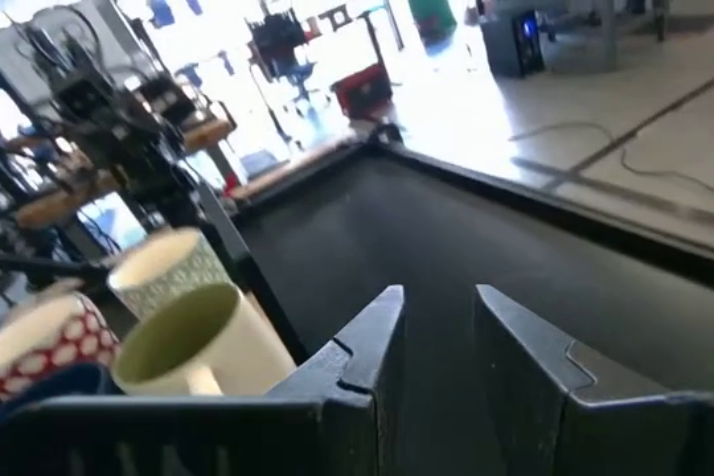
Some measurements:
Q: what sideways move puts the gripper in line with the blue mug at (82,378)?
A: 24.4cm left, more or less.
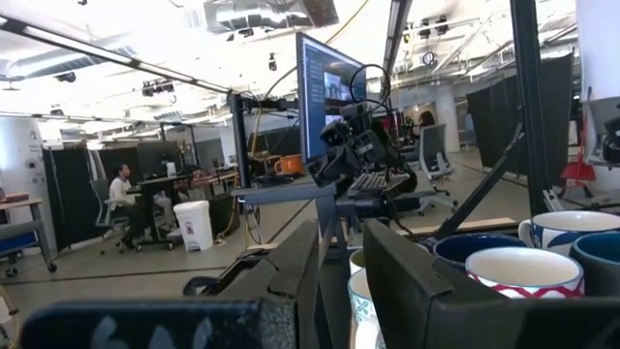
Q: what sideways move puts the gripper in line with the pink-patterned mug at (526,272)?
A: 18.2cm right, more or less.
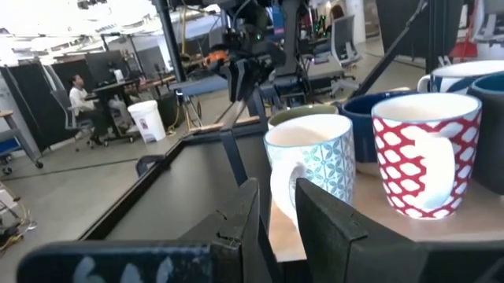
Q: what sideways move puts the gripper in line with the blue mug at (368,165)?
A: 13.7cm right, more or less.
